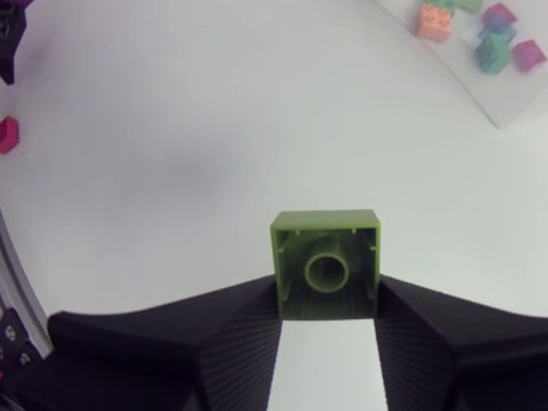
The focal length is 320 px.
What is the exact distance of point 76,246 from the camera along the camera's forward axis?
26.3cm

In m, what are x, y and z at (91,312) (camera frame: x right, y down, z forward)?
(-0.174, 0.098, 0.253)

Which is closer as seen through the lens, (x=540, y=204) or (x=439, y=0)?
(x=439, y=0)

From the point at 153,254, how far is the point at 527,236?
0.337 meters

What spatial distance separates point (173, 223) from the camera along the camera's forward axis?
258 millimetres

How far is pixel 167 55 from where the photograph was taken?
285 mm

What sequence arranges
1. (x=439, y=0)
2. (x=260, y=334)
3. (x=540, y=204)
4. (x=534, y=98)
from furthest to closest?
(x=540, y=204) → (x=439, y=0) → (x=534, y=98) → (x=260, y=334)

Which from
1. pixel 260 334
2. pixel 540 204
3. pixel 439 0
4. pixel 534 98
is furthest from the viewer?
pixel 540 204

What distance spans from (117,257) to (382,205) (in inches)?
9.05

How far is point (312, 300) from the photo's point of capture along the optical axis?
101 mm

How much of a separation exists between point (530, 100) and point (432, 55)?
11.2 centimetres

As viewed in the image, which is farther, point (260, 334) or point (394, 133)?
point (394, 133)

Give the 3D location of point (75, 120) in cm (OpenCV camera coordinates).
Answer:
(-21.3, -8.4, 28.3)

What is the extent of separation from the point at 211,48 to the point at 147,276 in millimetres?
214

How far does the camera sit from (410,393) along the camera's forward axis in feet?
0.190

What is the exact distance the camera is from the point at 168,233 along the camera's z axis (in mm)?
257

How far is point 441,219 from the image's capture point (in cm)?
24.1

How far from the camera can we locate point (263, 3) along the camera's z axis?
28.7 centimetres

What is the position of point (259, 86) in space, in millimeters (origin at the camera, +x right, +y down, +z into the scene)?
(-16, -104, 271)

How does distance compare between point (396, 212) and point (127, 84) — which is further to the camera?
point (127, 84)

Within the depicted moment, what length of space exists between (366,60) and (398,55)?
0.112ft

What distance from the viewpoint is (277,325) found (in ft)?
0.325

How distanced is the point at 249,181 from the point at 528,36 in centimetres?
24.4
